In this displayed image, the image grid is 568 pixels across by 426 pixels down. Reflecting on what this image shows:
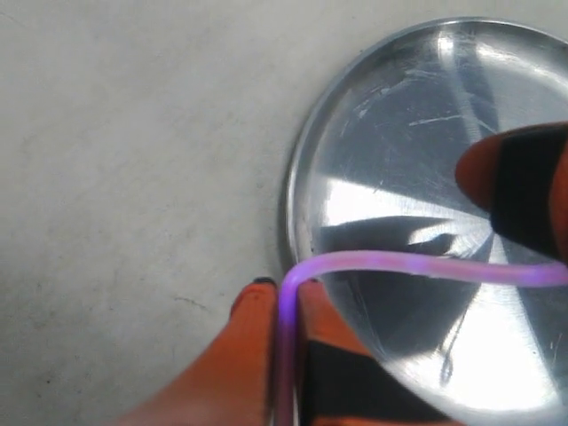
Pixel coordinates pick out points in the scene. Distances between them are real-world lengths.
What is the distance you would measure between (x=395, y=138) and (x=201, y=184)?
12.3 centimetres

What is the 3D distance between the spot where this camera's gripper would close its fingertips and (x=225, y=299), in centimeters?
12.6

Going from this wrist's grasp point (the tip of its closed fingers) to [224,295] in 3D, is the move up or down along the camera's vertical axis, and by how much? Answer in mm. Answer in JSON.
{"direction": "down", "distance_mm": 24}

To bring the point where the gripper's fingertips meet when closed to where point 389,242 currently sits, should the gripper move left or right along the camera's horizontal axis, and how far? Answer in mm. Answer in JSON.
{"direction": "right", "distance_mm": 61}

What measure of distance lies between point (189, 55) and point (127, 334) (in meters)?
0.163

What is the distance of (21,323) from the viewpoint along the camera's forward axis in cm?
22.3

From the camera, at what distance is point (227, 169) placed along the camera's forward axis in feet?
0.832

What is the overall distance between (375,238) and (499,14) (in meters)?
0.182

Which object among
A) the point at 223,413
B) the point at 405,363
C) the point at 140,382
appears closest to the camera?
the point at 223,413

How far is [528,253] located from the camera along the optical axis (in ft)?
0.884

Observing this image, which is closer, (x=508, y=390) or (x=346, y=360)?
(x=346, y=360)

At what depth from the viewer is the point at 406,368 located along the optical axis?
246 mm

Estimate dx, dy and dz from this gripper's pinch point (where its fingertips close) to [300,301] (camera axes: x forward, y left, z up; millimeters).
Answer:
(-20, -2, 7)

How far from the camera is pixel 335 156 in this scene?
264 mm

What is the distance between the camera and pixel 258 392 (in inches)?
2.62

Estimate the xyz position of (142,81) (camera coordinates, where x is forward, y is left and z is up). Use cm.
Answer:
(25.8, 8.3, 6.6)

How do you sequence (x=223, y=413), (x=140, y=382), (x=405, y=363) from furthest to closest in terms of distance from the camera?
(x=405, y=363)
(x=140, y=382)
(x=223, y=413)

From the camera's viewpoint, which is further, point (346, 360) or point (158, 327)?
point (158, 327)

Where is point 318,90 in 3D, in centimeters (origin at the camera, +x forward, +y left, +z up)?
(27.3, -2.2, 6.4)

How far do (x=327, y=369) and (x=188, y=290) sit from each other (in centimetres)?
17.4

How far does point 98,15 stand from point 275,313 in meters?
0.240

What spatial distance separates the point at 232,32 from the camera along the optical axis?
273mm

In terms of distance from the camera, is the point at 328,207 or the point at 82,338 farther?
the point at 328,207

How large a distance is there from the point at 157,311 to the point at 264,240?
68mm

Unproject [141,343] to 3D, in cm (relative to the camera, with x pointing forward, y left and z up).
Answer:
(22.8, 7.3, -7.8)

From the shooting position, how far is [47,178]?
0.239 metres

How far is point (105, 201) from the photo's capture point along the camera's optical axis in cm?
24.1
